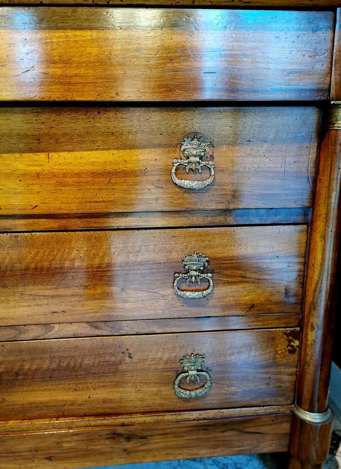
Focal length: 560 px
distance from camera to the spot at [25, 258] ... 112 cm.
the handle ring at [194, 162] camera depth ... 109 cm.
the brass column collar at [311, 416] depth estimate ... 121 cm.
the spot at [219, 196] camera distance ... 112 cm.
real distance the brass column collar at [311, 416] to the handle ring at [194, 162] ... 61 cm.
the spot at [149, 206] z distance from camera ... 111 cm.
